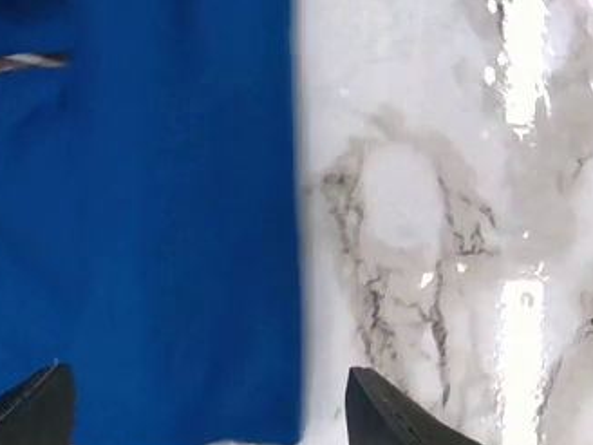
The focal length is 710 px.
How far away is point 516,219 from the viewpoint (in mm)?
238

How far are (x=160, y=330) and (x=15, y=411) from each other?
0.361 ft

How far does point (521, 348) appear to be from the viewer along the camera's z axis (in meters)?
0.24

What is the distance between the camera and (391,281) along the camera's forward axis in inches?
9.42

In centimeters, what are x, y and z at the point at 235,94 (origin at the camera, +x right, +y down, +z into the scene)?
(-2.0, -4.0, 22.7)

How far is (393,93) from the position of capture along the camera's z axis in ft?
0.79

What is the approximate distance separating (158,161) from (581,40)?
0.457 ft

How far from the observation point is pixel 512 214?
0.780 feet

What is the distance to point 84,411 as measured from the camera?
0.23 metres

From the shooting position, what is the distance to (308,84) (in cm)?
24.3

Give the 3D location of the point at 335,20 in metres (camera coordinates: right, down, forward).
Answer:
(0.012, -0.066, 0.243)

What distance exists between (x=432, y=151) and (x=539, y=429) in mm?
99

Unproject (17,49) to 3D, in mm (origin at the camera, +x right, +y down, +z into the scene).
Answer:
(-96, -59, 242)

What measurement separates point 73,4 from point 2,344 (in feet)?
0.39

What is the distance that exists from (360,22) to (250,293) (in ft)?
0.32

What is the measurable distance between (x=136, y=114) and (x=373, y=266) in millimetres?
91

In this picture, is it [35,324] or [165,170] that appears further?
[35,324]

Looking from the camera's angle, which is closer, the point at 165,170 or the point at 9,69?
the point at 165,170

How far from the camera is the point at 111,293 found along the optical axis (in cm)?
22.2

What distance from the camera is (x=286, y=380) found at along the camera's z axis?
0.746 feet
